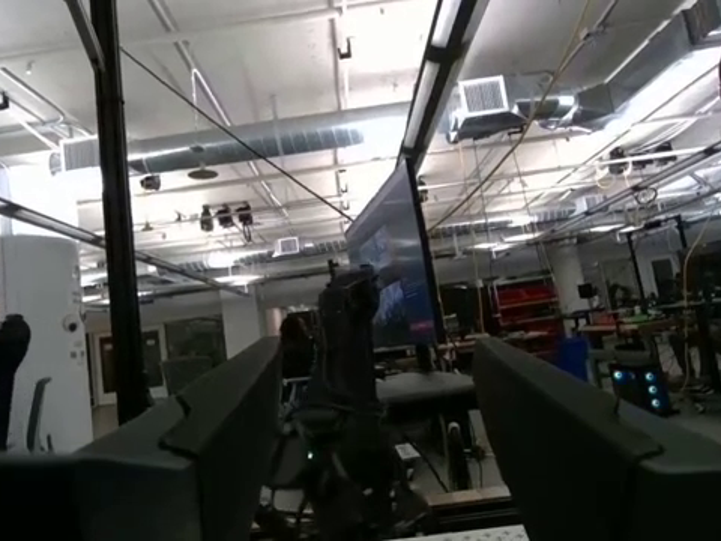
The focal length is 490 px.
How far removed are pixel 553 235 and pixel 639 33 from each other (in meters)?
2.365

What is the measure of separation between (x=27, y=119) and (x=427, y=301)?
137.51 inches

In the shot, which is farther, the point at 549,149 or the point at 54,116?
the point at 549,149

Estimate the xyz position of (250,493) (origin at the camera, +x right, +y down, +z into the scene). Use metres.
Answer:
(-0.019, 0.038, 0.081)

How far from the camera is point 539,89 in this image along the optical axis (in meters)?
3.762

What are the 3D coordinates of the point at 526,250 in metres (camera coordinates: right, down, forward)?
(1.857, -0.227, 5.610)

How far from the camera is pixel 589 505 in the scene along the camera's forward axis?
6.8 centimetres

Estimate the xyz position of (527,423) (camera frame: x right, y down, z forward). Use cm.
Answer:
(2.8, 2.6, 8.3)

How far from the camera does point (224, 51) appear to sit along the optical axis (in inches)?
122.75

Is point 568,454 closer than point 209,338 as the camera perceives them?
Yes

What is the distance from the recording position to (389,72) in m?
3.594

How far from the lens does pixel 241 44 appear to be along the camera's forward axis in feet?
10.133

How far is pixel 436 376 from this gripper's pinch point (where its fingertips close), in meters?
1.458

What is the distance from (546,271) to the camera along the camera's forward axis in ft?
18.348

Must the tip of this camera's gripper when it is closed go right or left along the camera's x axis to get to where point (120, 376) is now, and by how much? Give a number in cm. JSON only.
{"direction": "left", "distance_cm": 37.5}

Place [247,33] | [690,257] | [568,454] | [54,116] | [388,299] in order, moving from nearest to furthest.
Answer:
[568,454], [388,299], [247,33], [54,116], [690,257]

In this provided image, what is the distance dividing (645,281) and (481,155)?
2173 millimetres

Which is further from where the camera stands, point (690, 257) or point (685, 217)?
point (685, 217)

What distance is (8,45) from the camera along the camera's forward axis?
8.896 feet

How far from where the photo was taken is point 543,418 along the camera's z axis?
0.258ft

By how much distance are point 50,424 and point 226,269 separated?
230.2 centimetres

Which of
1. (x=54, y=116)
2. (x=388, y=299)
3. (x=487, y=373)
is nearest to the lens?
(x=487, y=373)

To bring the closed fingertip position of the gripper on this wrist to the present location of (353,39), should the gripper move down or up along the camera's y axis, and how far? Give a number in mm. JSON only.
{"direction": "up", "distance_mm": 1537}

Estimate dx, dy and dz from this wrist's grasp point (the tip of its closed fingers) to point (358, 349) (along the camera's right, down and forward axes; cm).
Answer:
(-0.8, 9.8, 61.6)

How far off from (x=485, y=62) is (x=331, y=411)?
3.568 meters

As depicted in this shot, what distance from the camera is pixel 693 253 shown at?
460.0 centimetres

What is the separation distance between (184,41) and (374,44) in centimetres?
123.8
